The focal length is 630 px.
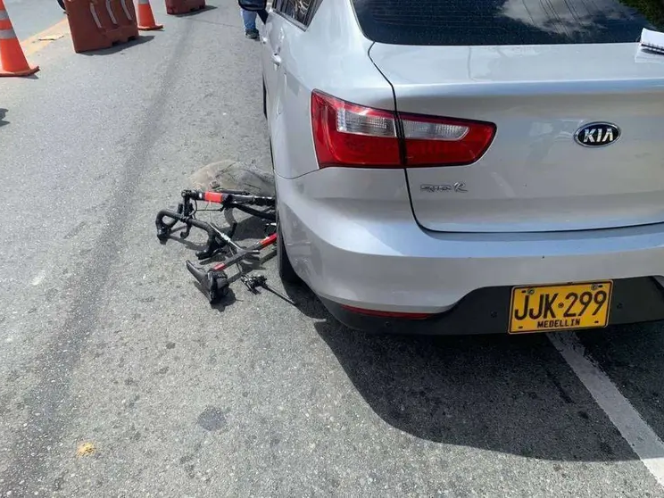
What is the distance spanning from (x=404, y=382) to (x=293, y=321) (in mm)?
693

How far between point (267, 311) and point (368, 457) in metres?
1.10

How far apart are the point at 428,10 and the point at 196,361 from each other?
5.99ft

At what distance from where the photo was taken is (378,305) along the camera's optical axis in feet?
7.54

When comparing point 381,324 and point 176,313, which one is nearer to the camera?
point 381,324

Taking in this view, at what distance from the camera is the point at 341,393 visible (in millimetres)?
2721

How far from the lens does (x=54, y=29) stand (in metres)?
11.4

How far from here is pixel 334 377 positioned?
9.23ft

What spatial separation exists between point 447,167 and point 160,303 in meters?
1.87

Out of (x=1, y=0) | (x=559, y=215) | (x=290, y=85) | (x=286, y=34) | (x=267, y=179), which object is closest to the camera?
(x=559, y=215)

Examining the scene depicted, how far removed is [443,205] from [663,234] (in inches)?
32.0

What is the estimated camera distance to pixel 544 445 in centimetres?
244

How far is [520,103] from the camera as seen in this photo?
2.06 m

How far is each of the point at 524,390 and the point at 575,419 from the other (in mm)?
239

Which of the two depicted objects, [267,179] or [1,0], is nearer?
[267,179]

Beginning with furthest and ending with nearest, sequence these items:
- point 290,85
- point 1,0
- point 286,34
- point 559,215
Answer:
point 1,0 > point 286,34 > point 290,85 > point 559,215

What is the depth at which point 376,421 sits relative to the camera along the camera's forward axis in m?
2.57

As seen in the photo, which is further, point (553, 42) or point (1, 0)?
point (1, 0)

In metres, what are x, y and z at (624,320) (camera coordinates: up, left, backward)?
(-0.27, -1.09, -2.37)

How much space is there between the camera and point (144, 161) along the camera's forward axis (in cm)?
524

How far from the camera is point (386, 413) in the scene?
2606mm

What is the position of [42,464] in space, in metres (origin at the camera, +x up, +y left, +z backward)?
(-0.81, 1.09, -2.37)

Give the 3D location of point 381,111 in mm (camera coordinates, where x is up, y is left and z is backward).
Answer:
(457, -164, -2096)
